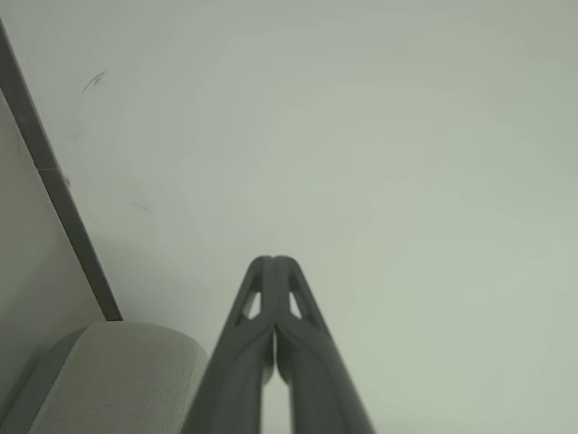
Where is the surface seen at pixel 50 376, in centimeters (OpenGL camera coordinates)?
(-43.0, -28.8, -67.0)

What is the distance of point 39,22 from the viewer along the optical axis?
679 millimetres

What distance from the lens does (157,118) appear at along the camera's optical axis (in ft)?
2.537

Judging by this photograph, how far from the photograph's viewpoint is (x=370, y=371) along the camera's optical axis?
3.752 feet

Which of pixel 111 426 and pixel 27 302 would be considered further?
pixel 27 302

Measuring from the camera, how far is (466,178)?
0.831 metres

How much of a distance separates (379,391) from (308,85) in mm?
947

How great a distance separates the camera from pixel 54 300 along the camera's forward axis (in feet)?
2.780

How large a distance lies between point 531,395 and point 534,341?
26.3cm

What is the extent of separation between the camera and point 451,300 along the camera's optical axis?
99.9cm

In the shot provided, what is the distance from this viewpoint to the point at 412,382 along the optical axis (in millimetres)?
1170

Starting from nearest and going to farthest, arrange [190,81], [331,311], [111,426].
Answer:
1. [111,426]
2. [190,81]
3. [331,311]

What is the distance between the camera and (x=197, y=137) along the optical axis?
79.3 centimetres

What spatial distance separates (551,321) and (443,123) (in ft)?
2.197

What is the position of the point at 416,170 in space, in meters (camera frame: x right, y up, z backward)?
(0.268, 0.097, -0.825)

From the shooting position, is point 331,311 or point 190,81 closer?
point 190,81

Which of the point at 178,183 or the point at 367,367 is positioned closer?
the point at 178,183

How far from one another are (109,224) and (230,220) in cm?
28.3

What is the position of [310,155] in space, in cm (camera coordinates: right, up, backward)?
(4.5, 12.6, -81.3)

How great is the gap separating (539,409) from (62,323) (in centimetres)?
145.4

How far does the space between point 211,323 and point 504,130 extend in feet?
2.734

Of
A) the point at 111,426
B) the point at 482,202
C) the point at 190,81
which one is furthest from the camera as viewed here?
the point at 482,202

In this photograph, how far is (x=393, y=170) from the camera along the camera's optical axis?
82.6 cm
